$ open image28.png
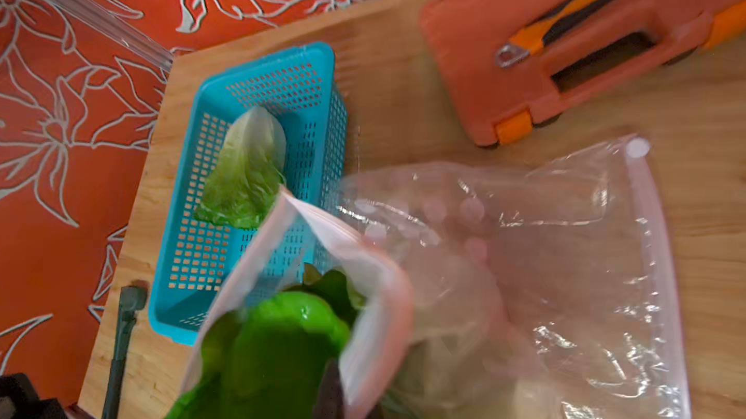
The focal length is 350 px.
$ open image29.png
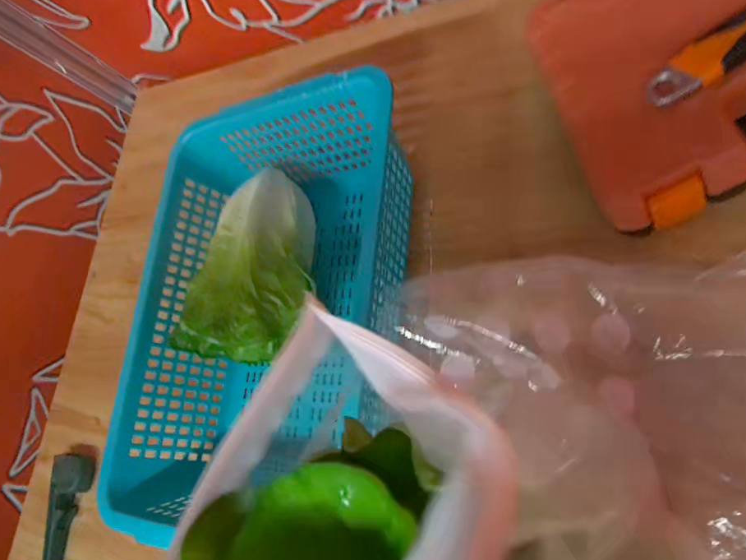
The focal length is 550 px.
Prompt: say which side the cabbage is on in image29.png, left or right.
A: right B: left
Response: B

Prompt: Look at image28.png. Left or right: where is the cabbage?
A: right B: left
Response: B

